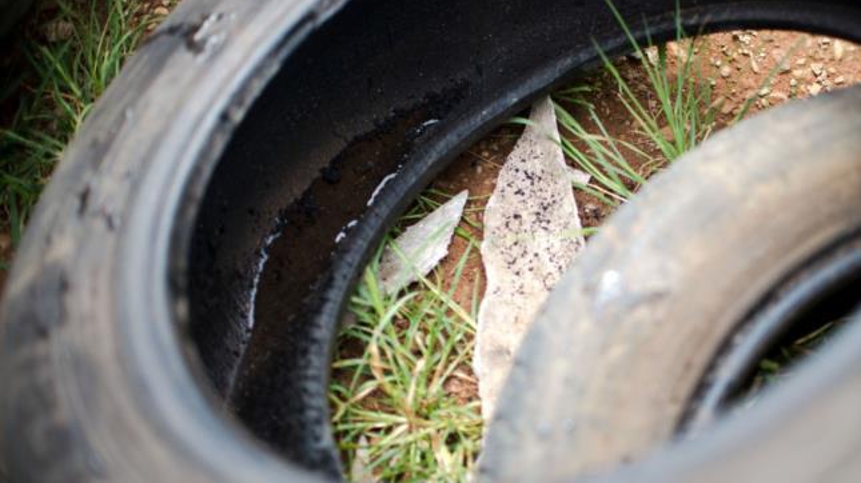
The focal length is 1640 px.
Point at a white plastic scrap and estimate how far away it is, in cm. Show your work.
Pixel: (522, 247)
Edge pixels: (487, 418), (551, 103)
Apparent size = sqrt((551 - 487)**2 + (418 - 103)**2) = 321 px
Physical size ~ 18.0 cm
Distance from the camera = focal length * physical size / apparent size = 1640 * 18.0 / 321 = 92.0 cm
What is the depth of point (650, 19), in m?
0.91
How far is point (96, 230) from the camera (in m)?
0.72
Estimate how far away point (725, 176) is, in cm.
74.7
